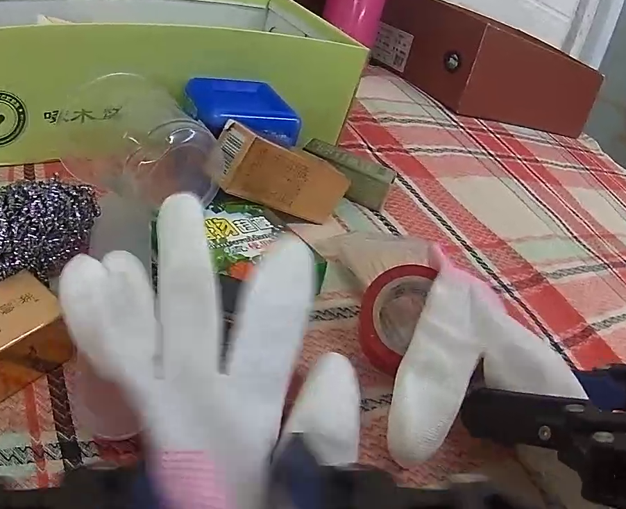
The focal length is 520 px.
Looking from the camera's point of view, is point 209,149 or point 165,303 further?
point 209,149

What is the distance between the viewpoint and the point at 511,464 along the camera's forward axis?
19.1 cm

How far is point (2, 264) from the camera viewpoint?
0.167m

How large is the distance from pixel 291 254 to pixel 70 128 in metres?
0.172

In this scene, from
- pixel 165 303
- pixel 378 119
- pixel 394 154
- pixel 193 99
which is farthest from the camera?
pixel 378 119

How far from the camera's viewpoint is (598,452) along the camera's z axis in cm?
12.7

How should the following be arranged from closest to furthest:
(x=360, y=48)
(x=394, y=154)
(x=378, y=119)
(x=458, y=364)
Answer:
(x=458, y=364)
(x=360, y=48)
(x=394, y=154)
(x=378, y=119)

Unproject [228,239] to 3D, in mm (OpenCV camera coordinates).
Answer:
(-38, -7, 229)

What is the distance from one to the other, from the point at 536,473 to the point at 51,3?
1.438 ft

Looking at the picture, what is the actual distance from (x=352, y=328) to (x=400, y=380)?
0.181 ft

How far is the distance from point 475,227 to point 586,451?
0.243 m

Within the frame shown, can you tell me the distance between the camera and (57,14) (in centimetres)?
34.3

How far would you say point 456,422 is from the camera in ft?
0.663

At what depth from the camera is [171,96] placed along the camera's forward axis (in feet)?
0.872

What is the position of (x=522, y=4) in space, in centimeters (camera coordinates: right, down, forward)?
(35.6, -41.4, 72.9)

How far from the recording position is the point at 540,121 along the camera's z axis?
62.2cm

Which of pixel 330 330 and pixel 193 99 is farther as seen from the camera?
pixel 193 99

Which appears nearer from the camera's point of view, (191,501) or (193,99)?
(191,501)

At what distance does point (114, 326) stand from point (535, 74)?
585 millimetres

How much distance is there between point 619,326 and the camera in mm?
310

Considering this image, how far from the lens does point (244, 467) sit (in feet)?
0.425

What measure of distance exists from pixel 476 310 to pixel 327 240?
0.109 m

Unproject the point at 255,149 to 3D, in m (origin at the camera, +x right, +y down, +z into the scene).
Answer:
(-0.026, -0.049, 0.239)
